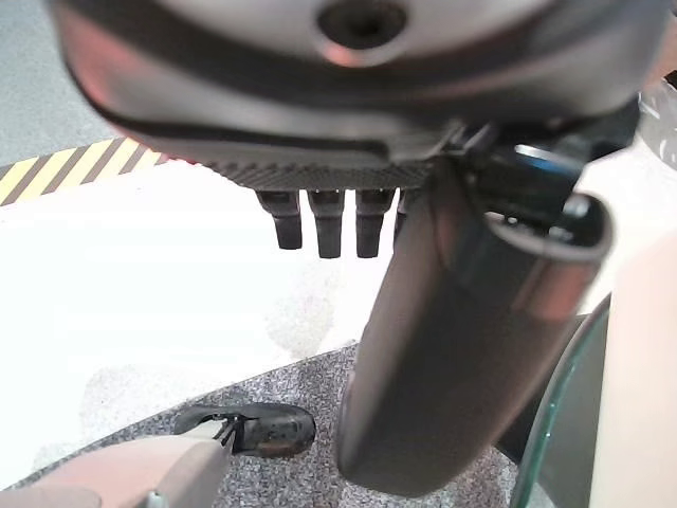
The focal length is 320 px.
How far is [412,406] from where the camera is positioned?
90mm

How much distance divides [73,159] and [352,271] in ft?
1.902

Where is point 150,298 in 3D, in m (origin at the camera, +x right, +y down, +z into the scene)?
(-0.344, 0.050, 0.548)

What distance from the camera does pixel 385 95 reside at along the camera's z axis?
0.051 m

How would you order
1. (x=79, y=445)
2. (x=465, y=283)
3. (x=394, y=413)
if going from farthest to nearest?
(x=79, y=445), (x=394, y=413), (x=465, y=283)

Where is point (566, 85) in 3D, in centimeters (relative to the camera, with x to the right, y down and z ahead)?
(3.4, -2.9, 5.0)

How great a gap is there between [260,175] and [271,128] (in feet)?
0.066

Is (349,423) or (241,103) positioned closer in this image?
(241,103)

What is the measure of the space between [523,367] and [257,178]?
0.078 metres

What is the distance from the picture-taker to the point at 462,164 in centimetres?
6.4

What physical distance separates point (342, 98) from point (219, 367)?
0.555 m

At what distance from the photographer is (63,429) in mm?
462

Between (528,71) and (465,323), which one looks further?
(465,323)

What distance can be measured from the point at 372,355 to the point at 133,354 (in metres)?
0.558

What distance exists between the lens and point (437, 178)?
0.071 meters

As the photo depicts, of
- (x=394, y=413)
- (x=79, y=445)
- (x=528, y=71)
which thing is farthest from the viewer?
(x=79, y=445)

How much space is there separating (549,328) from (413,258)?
0.034 m

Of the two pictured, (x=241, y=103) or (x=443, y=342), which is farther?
(x=443, y=342)

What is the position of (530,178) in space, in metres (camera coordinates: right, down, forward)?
(0.034, -0.017, 0.060)

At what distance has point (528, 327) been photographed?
7.0 cm

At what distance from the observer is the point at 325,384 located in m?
0.542

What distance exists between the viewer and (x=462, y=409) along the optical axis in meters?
0.085

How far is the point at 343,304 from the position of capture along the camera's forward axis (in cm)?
59.6
